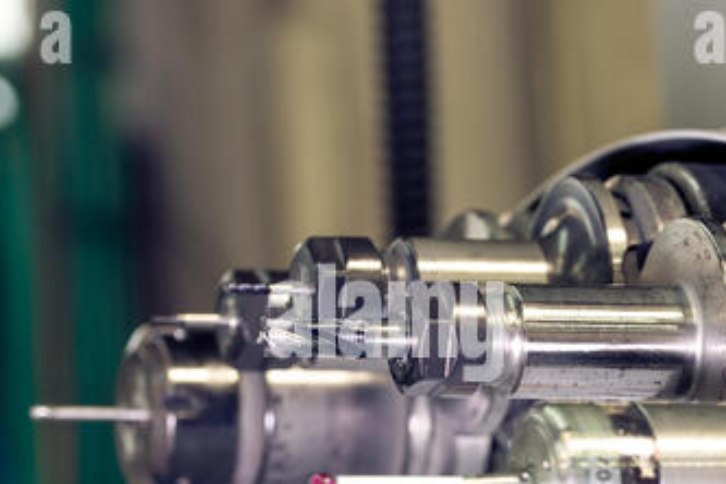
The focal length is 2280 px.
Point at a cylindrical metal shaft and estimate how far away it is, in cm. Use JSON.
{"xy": [602, 343], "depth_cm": 74.1}
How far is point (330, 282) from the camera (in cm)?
76.3
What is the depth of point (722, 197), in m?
0.797
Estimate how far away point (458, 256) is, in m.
0.813
